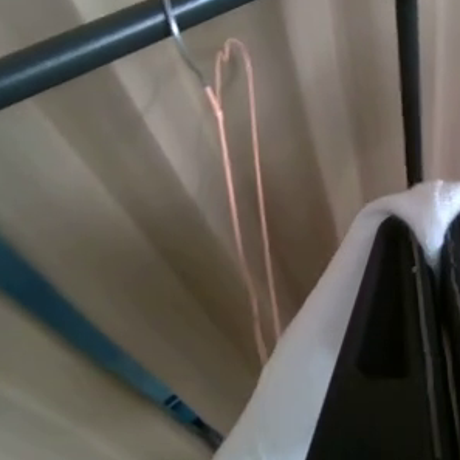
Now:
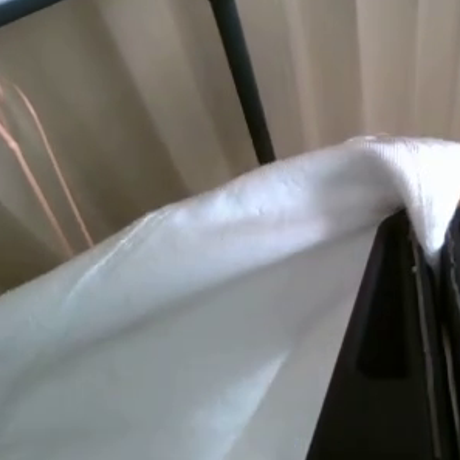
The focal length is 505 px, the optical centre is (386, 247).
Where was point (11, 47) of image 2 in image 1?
[203, 39]
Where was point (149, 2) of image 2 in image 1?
[319, 5]
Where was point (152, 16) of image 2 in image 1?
[320, 18]
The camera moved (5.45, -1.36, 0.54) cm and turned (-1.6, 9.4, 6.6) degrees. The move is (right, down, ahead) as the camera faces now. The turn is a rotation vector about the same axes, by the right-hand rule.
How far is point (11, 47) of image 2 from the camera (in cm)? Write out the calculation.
In image 1: (203, 39)
Lens distortion: small
Corrected for the turn = (203, 39) rotated by (1.6, -9.4, -6.6) degrees = (73, 34)
Disparity in x = 73 - 11 = 62 px
Pixels from centre = 73 - 386 = -313 px
Depth = (focal length * move right - pixels from centre * move ahead) / disparity = (505 * 5.45 - (-313) * 0.54) / 62 = (2752.25 - (-169.02)) / 62 = 2921.27 / 62 = 47.1 cm
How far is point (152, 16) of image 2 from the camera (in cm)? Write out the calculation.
In image 1: (320, 18)
Lens distortion: small
Corrected for the turn = (320, 18) rotated by (1.6, -9.4, -6.6) degrees = (203, 6)
Disparity in x = 203 - 152 = 51 px
Pixels from centre = 203 - 386 = -183 px
Depth = (focal length * move right - pixels from centre * move ahead) / disparity = (505 * 5.45 - (-183) * 0.54) / 51 = (2752.25 - (-98.82)) / 51 = 2851.07 / 51 = 55.9 cm
